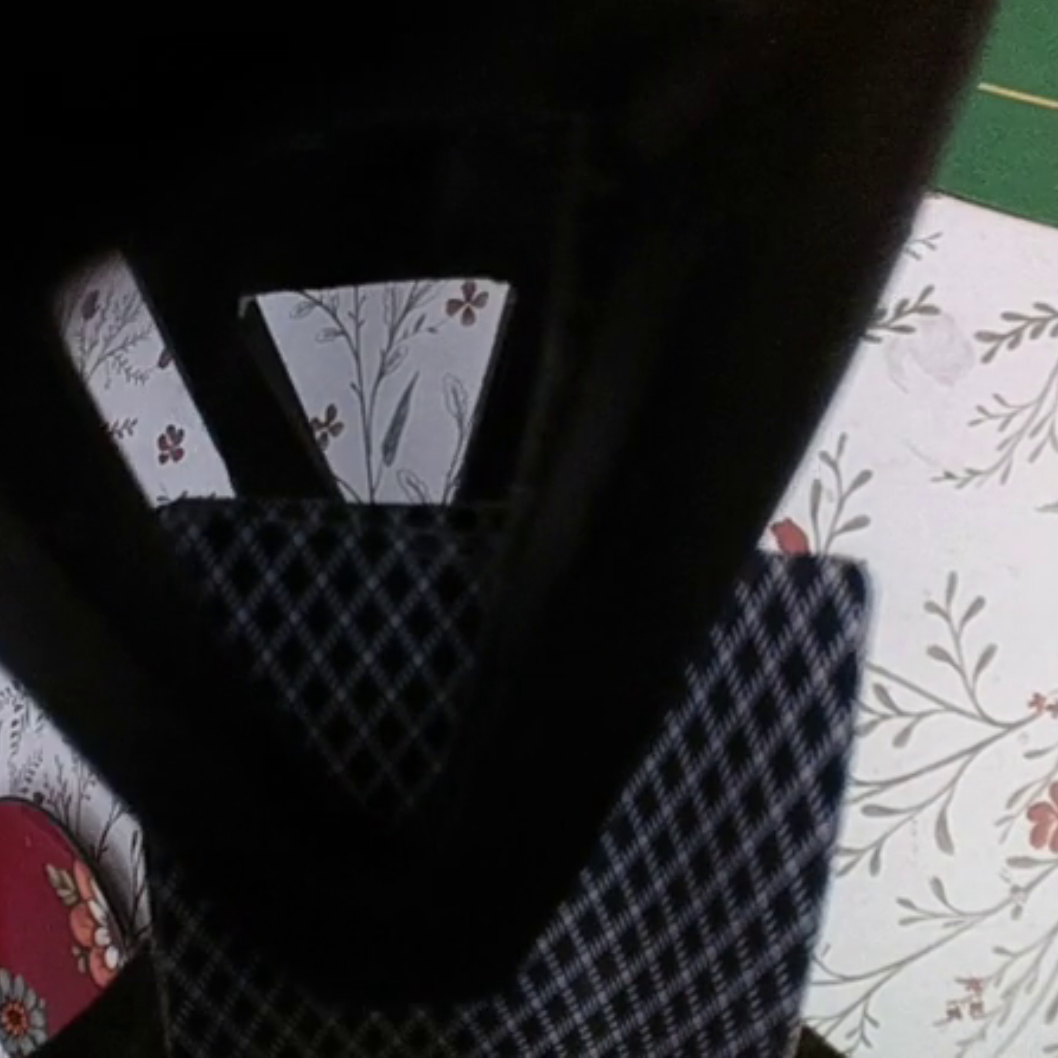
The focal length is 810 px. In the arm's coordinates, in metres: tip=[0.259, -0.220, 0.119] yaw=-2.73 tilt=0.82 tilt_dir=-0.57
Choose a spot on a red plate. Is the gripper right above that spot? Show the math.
Red plate: at (43, 938)
Where the gripper would land: (669, 763)
Gap right in the image ≈ -0.277 m
Gap up in the image ≈ -0.115 m
Image right, in the arm's axes = (cos(yaw), sin(yaw)) = (cos(-2.73), sin(-2.73)) = (-0.916, -0.400)
Image up, in the arm's axes = (-sin(yaw), cos(yaw)) = (0.400, -0.916)
Move = gap right * image right + gap up * image up = -0.277 * (-0.916, -0.400) + (-0.115) * (0.400, -0.916) = (0.208, 0.216) m
New position = tip + move = (0.259, -0.220) + (0.208, 0.216) = (0.467, -0.004) m
Distance to move = sqrt(0.208^2 + 0.216^2) = 0.300 m
Lined up (within 0.02 m)? 0.300 >= 0.02, so no
